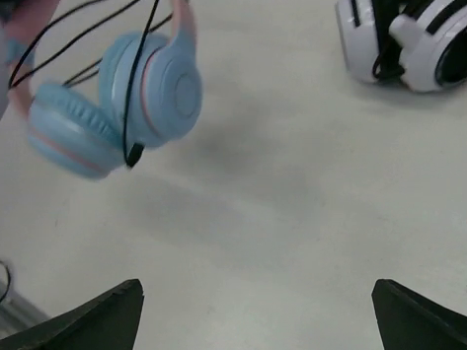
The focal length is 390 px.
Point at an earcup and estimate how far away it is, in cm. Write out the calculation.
Location: (71, 131)
Endpoints: (57, 164), (93, 105)
Span in pixels = sqrt((93 - 57)^2 + (164 - 105)^2) = 69 px
True span: about 5.2 cm
Distance = focal length * true span / span in pixels = 390 * 5.2 / 69 = 29.4 cm
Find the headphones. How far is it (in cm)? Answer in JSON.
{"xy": [428, 38], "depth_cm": 31.9}
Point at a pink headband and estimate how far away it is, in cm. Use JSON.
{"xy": [30, 19], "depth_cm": 33.6}
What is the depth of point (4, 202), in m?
0.63
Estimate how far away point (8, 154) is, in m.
0.66
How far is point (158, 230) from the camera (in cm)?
48.9
